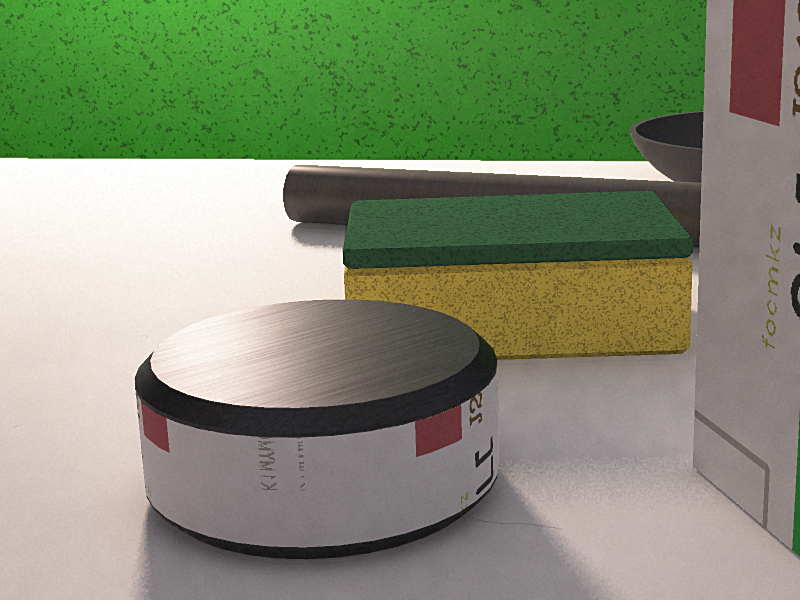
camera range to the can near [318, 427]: 0.274 m
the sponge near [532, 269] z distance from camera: 0.393 m
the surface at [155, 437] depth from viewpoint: 0.292 m
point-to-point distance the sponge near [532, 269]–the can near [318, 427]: 0.136 m
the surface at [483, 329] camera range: 0.398 m
